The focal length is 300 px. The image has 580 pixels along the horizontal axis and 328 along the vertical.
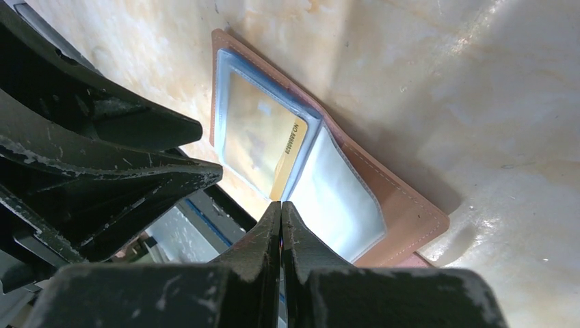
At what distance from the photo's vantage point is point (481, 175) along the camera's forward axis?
11.2 centimetres

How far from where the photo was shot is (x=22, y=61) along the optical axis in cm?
10.8

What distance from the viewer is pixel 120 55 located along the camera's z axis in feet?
1.005

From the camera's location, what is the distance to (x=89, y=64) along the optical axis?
16.13 inches

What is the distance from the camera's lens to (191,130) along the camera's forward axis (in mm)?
183

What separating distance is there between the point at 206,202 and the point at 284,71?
244 millimetres

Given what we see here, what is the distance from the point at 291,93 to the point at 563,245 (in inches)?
5.02

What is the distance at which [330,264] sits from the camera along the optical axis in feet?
0.242

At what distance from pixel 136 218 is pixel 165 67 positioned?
15.0 centimetres

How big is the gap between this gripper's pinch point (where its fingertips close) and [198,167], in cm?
5.1

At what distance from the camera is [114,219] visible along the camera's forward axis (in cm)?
13.7

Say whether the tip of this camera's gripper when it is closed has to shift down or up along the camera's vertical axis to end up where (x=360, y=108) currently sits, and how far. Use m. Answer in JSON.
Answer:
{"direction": "up", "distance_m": 0.047}

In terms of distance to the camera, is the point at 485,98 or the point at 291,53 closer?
the point at 485,98

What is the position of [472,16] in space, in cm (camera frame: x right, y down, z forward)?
(5.5, -4.6, 8.9)

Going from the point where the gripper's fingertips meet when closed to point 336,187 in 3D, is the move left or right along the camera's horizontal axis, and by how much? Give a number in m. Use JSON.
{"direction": "right", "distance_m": 0.028}

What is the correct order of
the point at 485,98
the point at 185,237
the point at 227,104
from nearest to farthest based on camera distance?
the point at 485,98
the point at 227,104
the point at 185,237

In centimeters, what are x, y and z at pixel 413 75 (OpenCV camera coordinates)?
(4.6, -3.4, 11.0)

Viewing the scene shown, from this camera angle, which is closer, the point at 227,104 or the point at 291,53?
the point at 291,53

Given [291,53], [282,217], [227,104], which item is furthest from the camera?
[227,104]

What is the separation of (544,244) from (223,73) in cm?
16.8

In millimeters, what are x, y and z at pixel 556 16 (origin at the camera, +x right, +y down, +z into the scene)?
(70, -39, 77)

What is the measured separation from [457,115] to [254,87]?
0.323 feet

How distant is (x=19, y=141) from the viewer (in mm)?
76

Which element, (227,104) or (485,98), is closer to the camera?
(485,98)

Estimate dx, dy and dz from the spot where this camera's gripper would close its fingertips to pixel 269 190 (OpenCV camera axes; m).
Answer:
(-0.010, -0.003, 0.058)

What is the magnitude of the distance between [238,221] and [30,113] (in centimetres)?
24.7

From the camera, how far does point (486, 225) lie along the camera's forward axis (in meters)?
0.121
